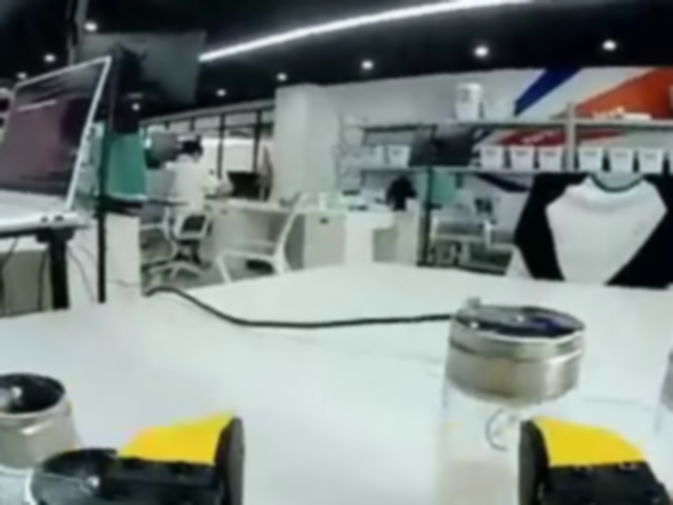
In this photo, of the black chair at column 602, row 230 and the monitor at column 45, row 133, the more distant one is the black chair.
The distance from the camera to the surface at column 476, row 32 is 4.58 metres.
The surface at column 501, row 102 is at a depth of 4.94 metres.
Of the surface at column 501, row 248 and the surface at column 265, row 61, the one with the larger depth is the surface at column 265, row 61.
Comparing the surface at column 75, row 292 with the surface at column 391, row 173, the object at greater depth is the surface at column 391, row 173.
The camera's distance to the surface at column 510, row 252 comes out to 3.83 metres.
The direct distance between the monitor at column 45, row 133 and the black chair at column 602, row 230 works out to 1.15 metres.
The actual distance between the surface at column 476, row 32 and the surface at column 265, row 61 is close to 2.47 metres.
